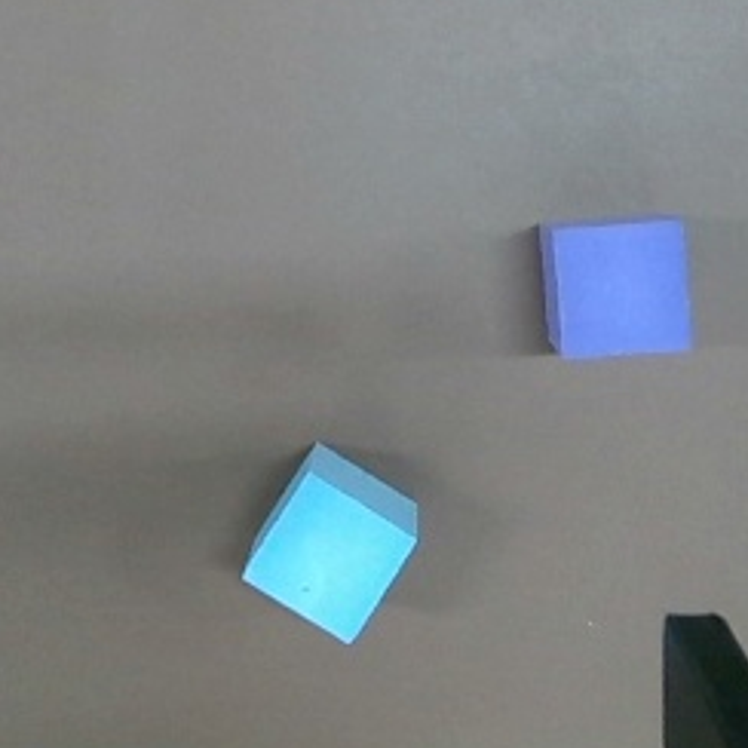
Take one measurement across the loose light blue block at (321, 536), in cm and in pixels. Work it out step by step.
True size ≈ 6.6 cm
Edge pixels: (273, 505), (395, 583)
Size in pixels = √((395 − 273)² + (583 − 505)²) = 145 px
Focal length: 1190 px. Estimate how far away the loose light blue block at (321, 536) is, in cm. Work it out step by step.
Distance = focal length × true size / size in pixels = 1190 × 6.6 / 145 = 54.2 cm
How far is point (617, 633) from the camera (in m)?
0.603
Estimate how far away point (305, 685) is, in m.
0.606
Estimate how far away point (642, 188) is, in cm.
59.5
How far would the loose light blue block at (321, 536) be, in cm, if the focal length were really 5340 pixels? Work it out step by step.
Distance = focal length × true size / size in pixels = 5340 × 6.6 / 145 = 243.1 cm
